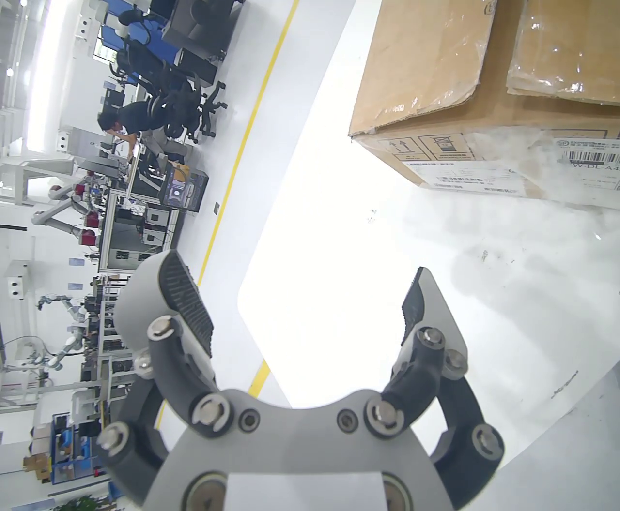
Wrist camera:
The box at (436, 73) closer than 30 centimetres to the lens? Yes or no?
yes

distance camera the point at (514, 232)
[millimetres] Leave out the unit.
246

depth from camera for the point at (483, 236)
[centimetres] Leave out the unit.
26.8

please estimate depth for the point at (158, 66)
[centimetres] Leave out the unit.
223.9

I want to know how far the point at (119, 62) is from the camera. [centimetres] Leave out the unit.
201.0

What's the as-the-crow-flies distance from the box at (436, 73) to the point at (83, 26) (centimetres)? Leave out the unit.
850.9

